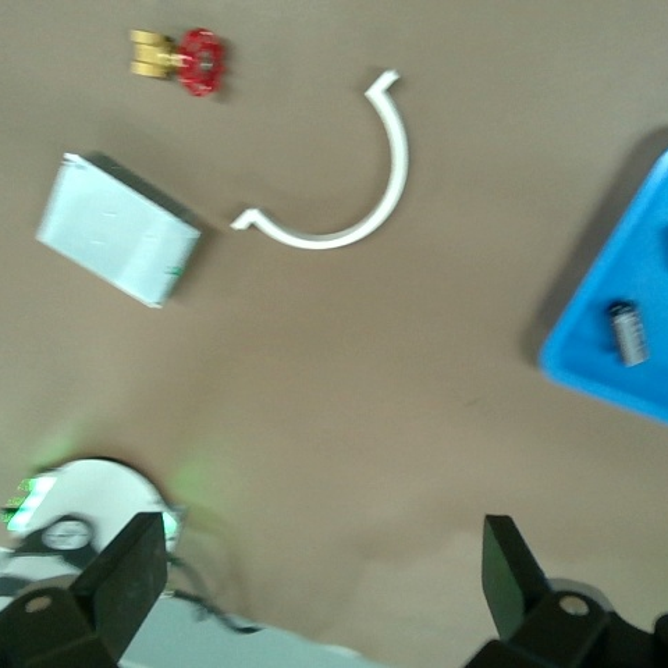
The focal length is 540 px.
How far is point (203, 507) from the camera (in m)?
0.722
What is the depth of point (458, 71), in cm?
46.0
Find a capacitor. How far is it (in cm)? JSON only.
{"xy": [624, 313], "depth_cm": 52.2}
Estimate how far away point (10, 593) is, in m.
0.538
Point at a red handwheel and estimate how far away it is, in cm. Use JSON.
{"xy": [201, 52], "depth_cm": 43.4}
